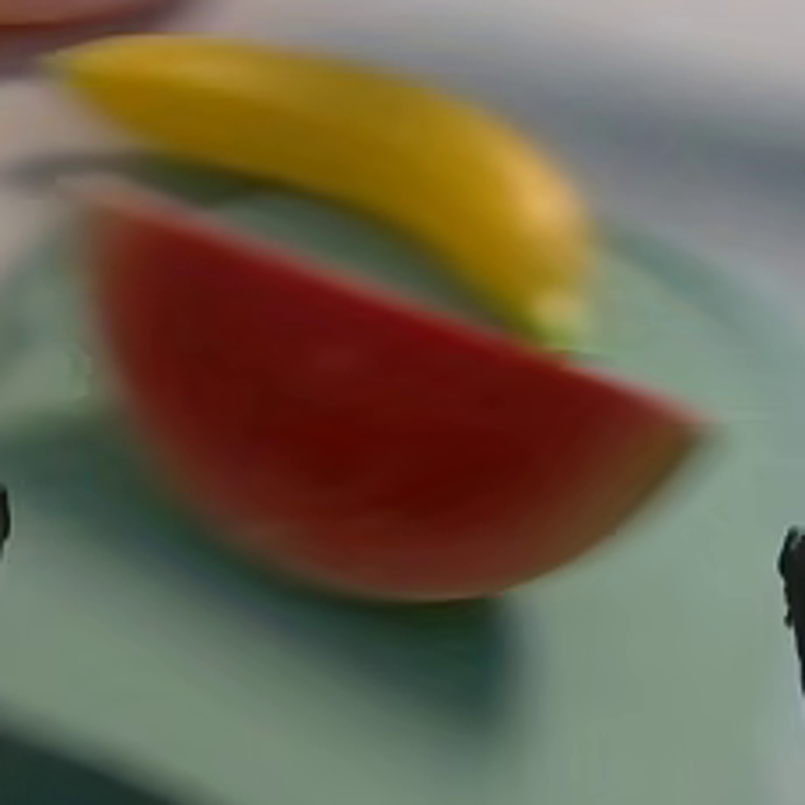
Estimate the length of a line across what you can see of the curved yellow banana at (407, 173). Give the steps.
Real size ≈ 13.7 cm
Edge pixels: (131, 35), (585, 262)
Apparent size = sqrt((585 - 131)^2 + (262 - 35)^2) = 508 px
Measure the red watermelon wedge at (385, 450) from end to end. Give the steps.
Real size ≈ 10.1 cm
Edge pixels: (107, 340), (605, 537)
Apparent size = sqrt((605 - 107)^2 + (537 - 340)^2) = 536 px
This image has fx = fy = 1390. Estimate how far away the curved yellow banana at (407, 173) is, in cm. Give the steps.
Distance from the camera = focal length * real size / apparent size = 1390 * 13.7 / 508 = 37.5 cm
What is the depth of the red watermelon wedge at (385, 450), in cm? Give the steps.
Distance from the camera = focal length * real size / apparent size = 1390 * 10.1 / 536 = 26.2 cm
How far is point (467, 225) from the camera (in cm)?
35.8
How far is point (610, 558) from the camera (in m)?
0.305
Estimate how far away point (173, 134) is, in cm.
37.6
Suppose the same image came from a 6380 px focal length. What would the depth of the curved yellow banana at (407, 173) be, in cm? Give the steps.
Distance from the camera = focal length * real size / apparent size = 6380 * 13.7 / 508 = 172.1 cm
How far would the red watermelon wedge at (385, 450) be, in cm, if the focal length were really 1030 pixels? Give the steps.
Distance from the camera = focal length * real size / apparent size = 1030 * 10.1 / 536 = 19.4 cm
